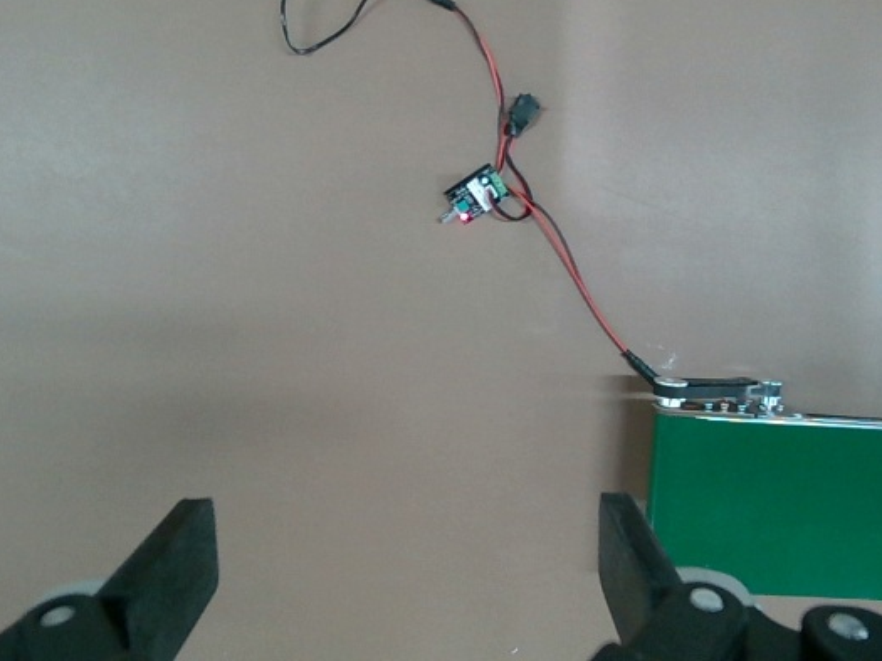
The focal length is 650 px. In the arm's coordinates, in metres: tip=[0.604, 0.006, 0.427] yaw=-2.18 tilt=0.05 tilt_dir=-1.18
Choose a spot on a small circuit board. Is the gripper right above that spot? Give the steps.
Small circuit board: at (483, 189)
Spot straight below the gripper: (430, 310)
Error right in the image ≈ 0.050 m
Error up in the image ≈ 0.109 m
Image right, in the arm's axes = (cos(yaw), sin(yaw)) = (cos(-2.18), sin(-2.18)) = (-0.572, -0.820)
Image up, in the arm's axes = (-sin(yaw), cos(yaw)) = (0.820, -0.572)
Move = error right * image right + error up * image up = 0.050 * (-0.572, -0.820) + 0.109 * (0.820, -0.572) = (0.061, -0.103) m
Target = tip + move = (0.604, 0.006) + (0.061, -0.103) = (0.665, -0.097) m
Distance to move = sqrt(0.061^2 + (-0.103)^2) = 0.120 m
Lined up (within 0.02 m)? 0.120 >= 0.02, so no
